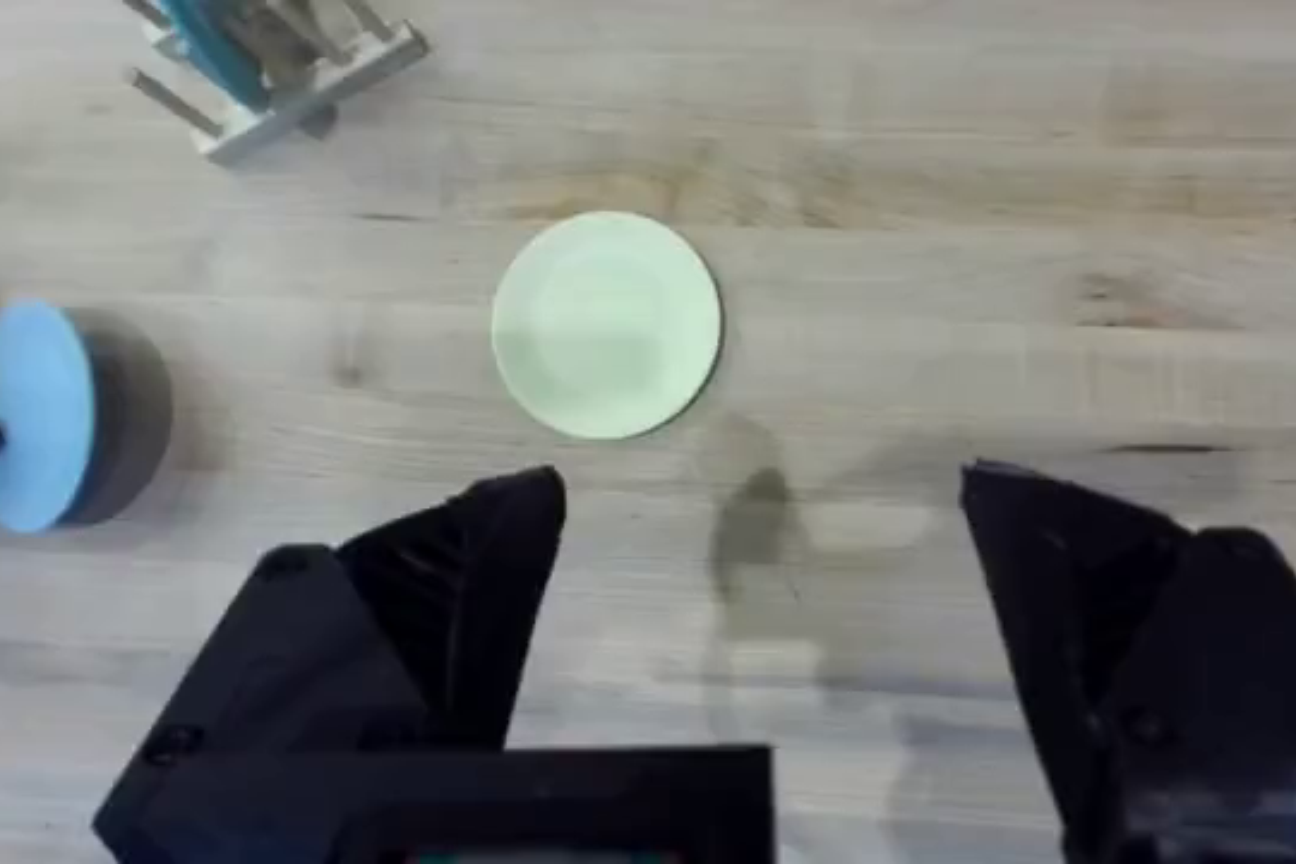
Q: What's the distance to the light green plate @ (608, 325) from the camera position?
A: 43.5 cm.
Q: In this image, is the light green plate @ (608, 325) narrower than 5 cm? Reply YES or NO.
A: NO.
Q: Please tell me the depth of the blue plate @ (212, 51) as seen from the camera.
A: 38.3 cm.
